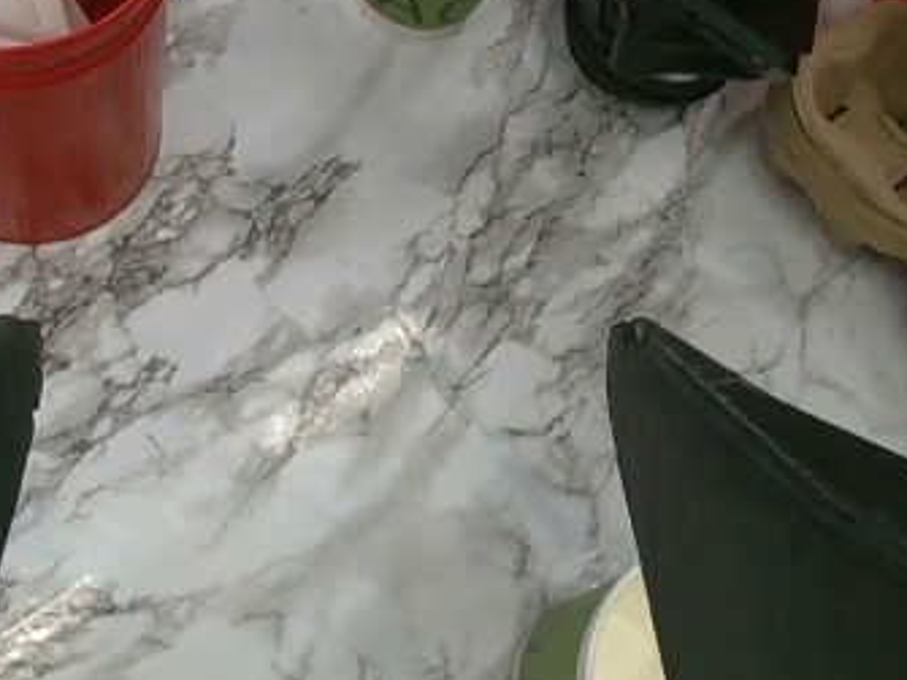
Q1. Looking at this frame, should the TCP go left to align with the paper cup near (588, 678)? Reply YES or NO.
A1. NO

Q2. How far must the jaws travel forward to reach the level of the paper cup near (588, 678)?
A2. 0.5in

